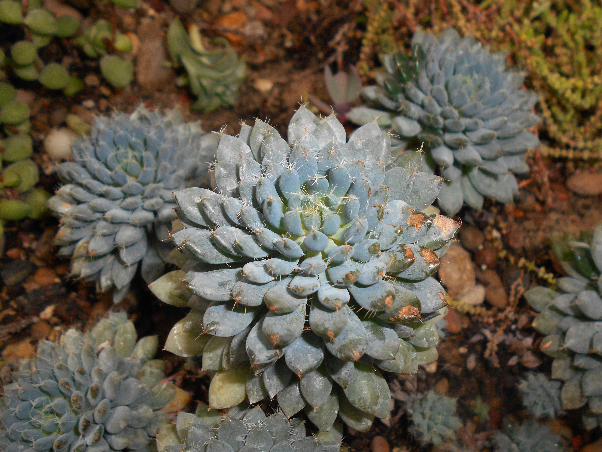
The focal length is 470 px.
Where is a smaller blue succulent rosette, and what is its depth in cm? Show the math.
Pixel: (127, 194)
Edges: (84, 277), (172, 111)
Span in pixels = √((172 − 84)² + (277 − 111)²) = 188 px
Actual span ≈ 7.9 cm
Depth = focal length × actual span / span in pixels = 470 × 7.9 / 188 = 19.8 cm
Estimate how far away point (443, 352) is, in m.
0.218
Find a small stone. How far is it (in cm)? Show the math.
Pixel: (152, 57)
Edges: (147, 17), (156, 90)
Span in pixels = √((156 − 147)² + (90 − 17)²) = 74 px
Actual span ≈ 4.0 cm
Depth = focal length × actual span / span in pixels = 470 × 4.0 / 74 = 25.4 cm
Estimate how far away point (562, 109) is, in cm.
26.0
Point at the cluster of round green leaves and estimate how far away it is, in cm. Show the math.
Pixel: (107, 60)
Edges: (92, 26), (128, 84)
Span in pixels = √((128 − 92)² + (84 − 26)²) = 68 px
Actual span ≈ 3.5 cm
Depth = focal length × actual span / span in pixels = 470 × 3.5 / 68 = 24.2 cm
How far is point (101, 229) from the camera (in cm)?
18.9
